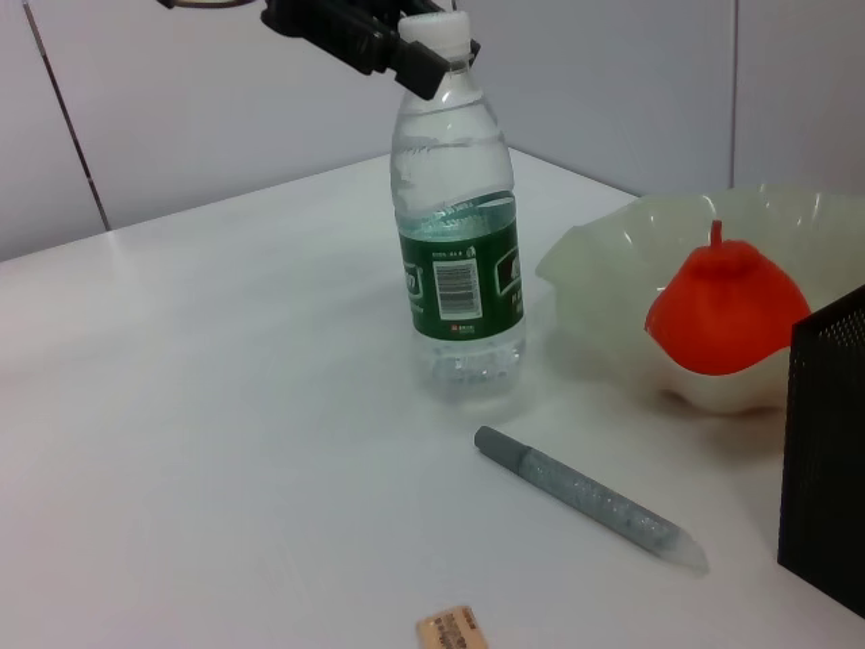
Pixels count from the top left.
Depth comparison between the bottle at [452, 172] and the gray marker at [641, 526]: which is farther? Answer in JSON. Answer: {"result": "bottle"}
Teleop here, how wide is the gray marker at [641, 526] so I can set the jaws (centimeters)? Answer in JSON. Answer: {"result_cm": 1.4}
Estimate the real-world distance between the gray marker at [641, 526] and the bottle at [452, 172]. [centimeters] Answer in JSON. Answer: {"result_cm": 19.2}
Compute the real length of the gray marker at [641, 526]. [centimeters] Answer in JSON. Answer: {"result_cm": 12.6}
